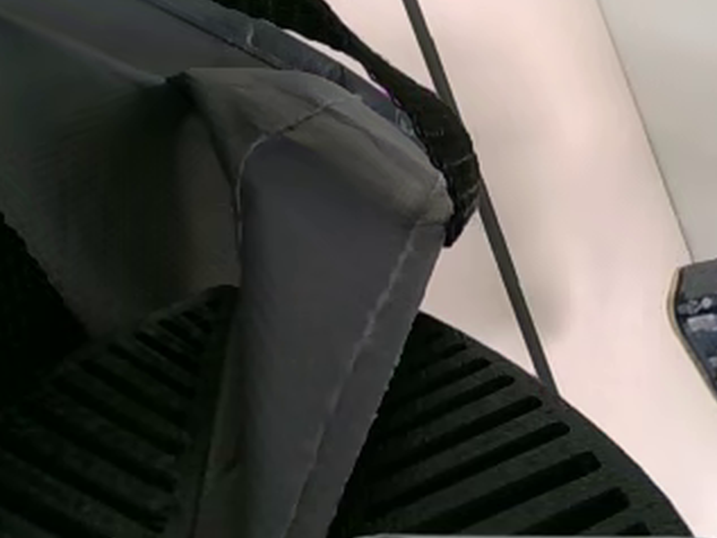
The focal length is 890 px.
What's the camera depth reading for pixel (523, 285)? Answer in centimeters. Number only.
62.2
In this image, which is closer: pixel (469, 301) or pixel (697, 82)?
pixel (469, 301)
Find the depth of pixel (405, 68). Answer in centimeters. Number only.
58.0
Give me the range from the camera to pixel (566, 371). Answer in centimeters. Number only.
63.6
Measure how far pixel (697, 82) and pixel (469, 301) are from each other. Answer in centimeters. Number only.
37.6
